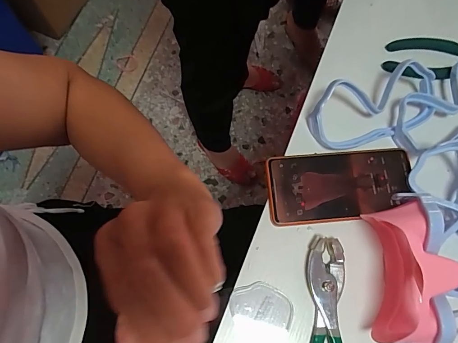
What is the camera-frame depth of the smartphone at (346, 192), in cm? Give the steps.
Edges: (268, 192), (408, 182)
True size parallel to the image plane ≈ 15.6 cm
Size in pixels = sqrt((408 - 268)^2 + (192 - 182)^2) = 140 px
Focal length ≈ 340 px
Depth = focal length * true size / size in pixels = 340 * 15.6 / 140 = 37.9 cm
